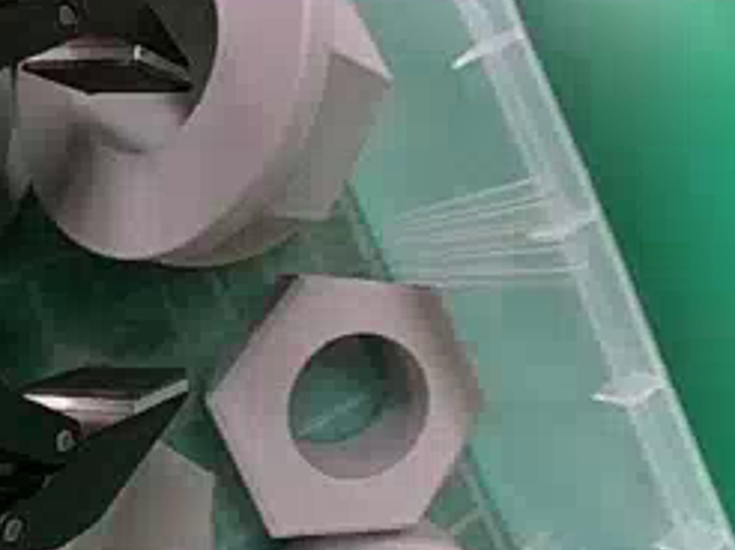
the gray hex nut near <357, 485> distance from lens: 21.9 centimeters
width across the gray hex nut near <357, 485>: 8.4 centimeters
